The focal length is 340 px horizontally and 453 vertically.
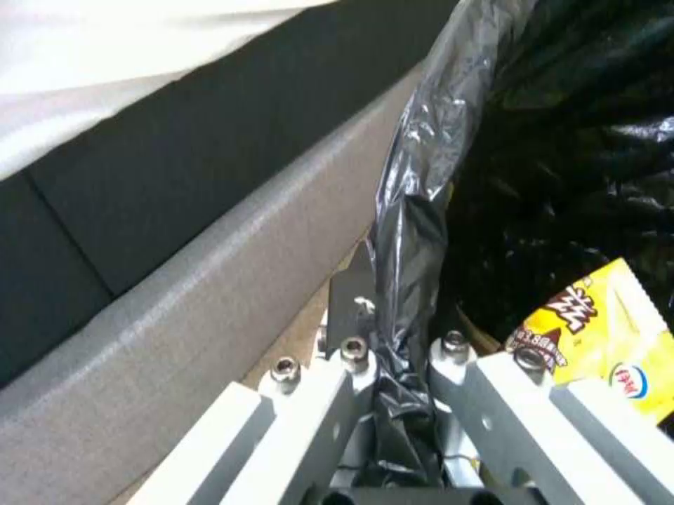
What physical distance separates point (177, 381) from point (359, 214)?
335 millimetres

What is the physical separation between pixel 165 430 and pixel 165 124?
0.279 metres

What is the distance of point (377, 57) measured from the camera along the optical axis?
48.2 cm

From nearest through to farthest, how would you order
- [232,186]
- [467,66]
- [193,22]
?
[467,66], [193,22], [232,186]

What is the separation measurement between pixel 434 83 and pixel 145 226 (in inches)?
12.67

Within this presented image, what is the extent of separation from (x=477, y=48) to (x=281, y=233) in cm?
35.5

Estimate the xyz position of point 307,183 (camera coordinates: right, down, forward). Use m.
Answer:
(-0.035, -0.071, 0.447)

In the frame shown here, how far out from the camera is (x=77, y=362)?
0.320 m

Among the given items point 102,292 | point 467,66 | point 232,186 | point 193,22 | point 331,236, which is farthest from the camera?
point 331,236

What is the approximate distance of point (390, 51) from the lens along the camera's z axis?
49.6 cm

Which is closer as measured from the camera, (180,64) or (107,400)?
(180,64)

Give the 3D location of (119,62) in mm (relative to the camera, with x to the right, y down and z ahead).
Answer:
(-161, -109, 253)

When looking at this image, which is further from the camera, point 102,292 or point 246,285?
point 246,285

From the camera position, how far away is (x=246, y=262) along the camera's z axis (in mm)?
413

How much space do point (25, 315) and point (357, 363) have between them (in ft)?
1.117

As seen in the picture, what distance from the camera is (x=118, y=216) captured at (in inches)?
12.64

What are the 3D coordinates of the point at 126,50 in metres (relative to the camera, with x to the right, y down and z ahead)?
(-0.155, -0.116, 0.253)

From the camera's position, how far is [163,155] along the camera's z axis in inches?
12.96

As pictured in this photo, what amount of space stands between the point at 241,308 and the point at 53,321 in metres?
0.187

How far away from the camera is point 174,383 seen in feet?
1.316

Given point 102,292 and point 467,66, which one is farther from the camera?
point 102,292

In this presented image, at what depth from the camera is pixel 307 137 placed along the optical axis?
439mm

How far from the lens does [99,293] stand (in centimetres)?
33.4
